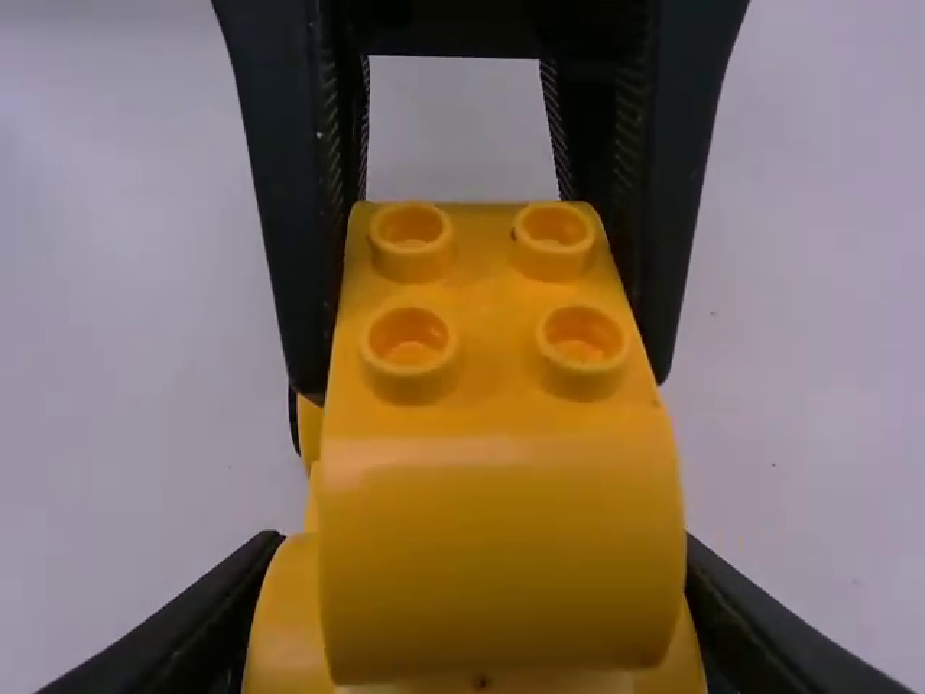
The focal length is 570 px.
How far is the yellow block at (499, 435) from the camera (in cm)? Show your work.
Physical span ≈ 3.3 cm
Opposite edges: (320, 446), (668, 426)
Span in the image = √((668 − 320)² + (446 − 426)²) = 349 px
Distance from the camera = focal length × physical span / span in the image = 570 × 3.3 / 349 = 5.4 cm
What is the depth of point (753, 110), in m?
0.21
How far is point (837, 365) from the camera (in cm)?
13.9
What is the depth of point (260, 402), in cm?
12.7
